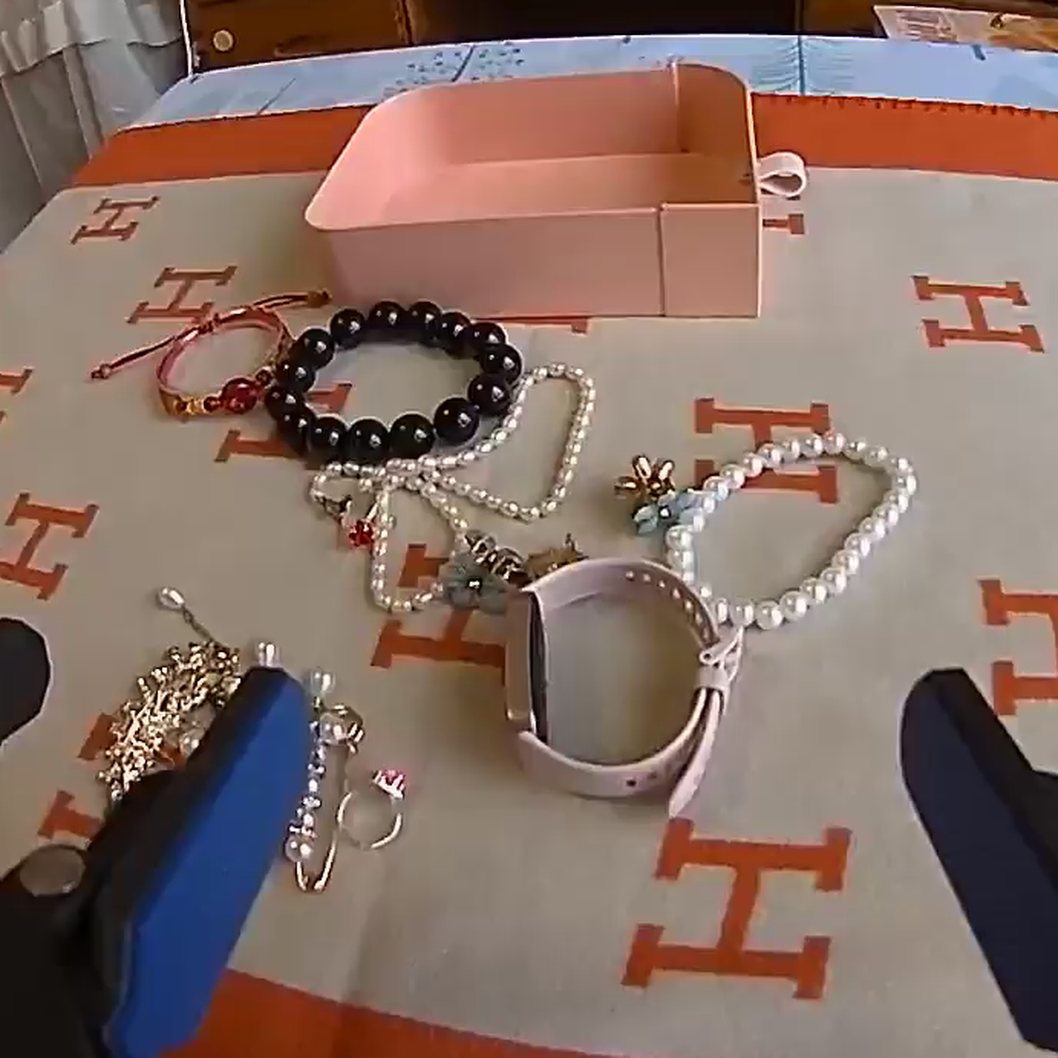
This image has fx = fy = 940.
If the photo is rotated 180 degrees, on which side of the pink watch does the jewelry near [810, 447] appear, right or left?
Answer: left
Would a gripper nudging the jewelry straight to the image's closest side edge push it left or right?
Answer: right
